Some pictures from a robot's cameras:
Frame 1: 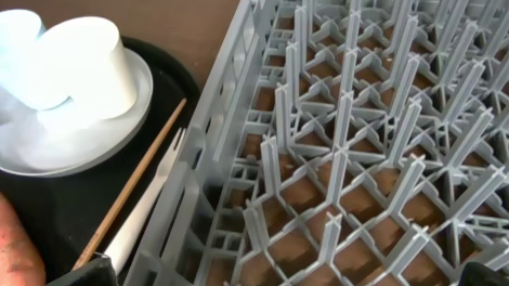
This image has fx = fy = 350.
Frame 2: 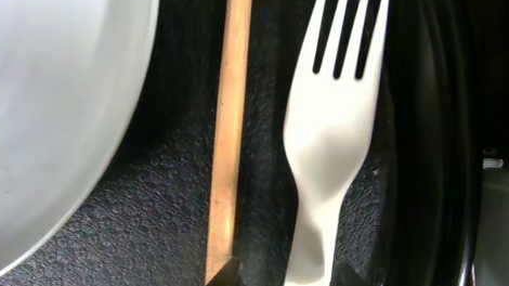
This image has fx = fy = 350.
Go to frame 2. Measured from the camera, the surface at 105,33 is 4.0 inches away.
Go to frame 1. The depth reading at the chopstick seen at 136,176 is 13.8 inches.
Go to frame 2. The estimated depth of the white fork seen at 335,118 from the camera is 3.9 inches.
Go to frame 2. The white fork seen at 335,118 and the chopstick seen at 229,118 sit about 1.2 inches from each other.
